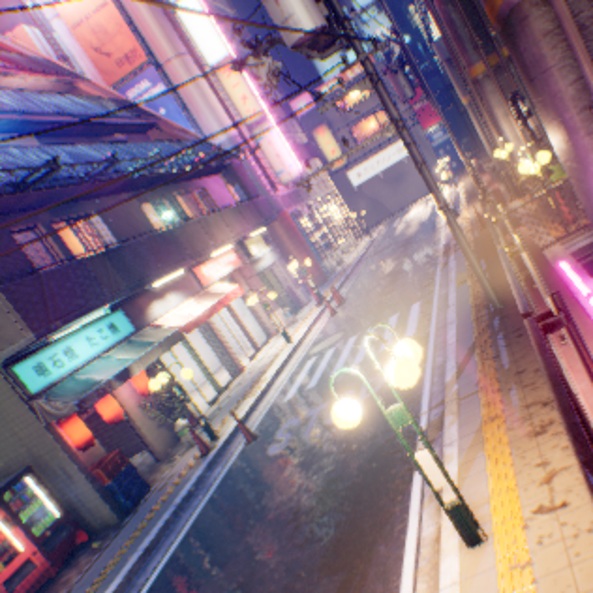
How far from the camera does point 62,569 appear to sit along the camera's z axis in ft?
43.3

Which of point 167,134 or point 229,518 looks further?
point 167,134

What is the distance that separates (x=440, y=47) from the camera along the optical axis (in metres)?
41.3

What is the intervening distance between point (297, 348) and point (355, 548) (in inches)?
571

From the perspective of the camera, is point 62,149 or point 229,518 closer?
point 229,518

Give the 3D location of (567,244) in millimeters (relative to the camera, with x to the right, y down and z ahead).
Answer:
(6195, -1170, 12918)

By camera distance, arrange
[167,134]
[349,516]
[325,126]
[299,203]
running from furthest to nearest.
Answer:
1. [325,126]
2. [299,203]
3. [167,134]
4. [349,516]

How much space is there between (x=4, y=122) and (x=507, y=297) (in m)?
15.7

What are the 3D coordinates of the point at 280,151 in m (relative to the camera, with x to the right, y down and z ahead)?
(-0.55, -7.81, 34.29)

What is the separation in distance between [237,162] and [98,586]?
2103cm

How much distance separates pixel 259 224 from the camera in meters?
27.2

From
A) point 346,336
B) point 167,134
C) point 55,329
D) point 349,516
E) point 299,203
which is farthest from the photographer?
point 299,203

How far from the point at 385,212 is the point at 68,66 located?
3161cm

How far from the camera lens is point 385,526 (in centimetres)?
732

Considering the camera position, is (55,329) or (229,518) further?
(55,329)

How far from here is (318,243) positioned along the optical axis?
37077mm

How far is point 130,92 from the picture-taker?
3285 cm

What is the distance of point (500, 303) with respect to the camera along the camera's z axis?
11898 mm

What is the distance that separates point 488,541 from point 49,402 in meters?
10.7

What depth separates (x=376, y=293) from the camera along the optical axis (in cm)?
2316

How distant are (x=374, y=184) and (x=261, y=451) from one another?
152ft

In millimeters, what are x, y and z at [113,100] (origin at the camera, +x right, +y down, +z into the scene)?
(-7557, -8348, 28731)

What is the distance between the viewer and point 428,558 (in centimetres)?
616
